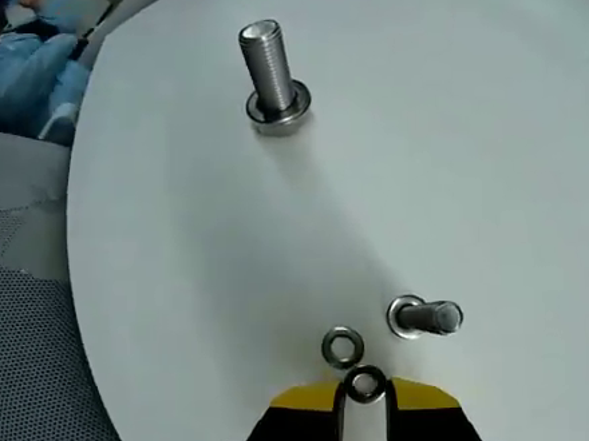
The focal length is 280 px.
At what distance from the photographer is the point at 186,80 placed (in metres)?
0.203

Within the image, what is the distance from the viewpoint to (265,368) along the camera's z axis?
12.2 centimetres

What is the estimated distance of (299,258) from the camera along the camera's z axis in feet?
0.446

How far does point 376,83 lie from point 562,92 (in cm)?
17.6

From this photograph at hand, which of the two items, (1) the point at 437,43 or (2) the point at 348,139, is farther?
(1) the point at 437,43

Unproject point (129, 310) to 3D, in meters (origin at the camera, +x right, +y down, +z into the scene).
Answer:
(-0.105, 0.050, 0.146)

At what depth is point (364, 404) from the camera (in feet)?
0.350

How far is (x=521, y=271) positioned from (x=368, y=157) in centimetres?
10.4

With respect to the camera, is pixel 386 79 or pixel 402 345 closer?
pixel 402 345

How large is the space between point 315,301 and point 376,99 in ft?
0.411

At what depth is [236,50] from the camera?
0.205m

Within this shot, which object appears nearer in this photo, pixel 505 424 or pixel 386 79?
pixel 505 424

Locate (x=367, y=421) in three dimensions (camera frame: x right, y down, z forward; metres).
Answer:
(0.030, 0.093, 0.104)

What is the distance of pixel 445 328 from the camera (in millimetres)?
63

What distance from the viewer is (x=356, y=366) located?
0.366ft

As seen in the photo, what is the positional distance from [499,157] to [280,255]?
0.140 m

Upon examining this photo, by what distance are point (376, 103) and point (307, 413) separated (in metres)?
0.165

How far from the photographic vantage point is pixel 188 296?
141 mm

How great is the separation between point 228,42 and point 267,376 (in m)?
0.256

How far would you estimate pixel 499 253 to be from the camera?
117 millimetres

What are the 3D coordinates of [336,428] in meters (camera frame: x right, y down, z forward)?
(0.010, 0.062, 0.068)
